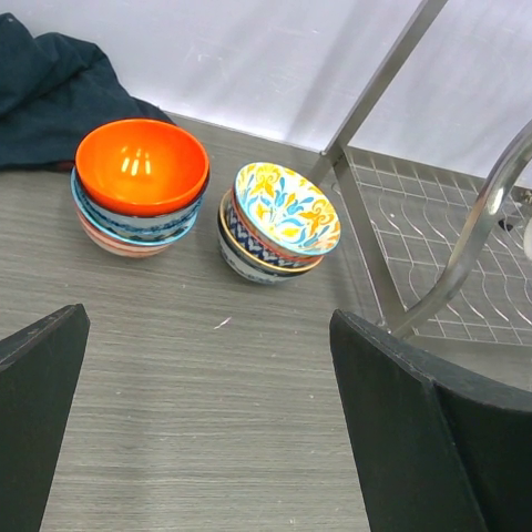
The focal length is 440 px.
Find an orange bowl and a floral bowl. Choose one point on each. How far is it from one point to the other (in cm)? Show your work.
Orange bowl: at (141, 166), depth ≈ 39.9 cm
Floral bowl: at (288, 211), depth ≈ 48.3 cm
Offset across the image ≈ 15.3 cm
Depth offset = 48.3 − 39.9 = 8.4 cm
Straight-line distance = √(offset across the image² + depth offset²) = √(15.3² + 8.4²) = 17.5 cm
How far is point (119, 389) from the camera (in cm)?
37.1
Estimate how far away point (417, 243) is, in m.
0.627
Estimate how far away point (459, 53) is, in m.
0.592
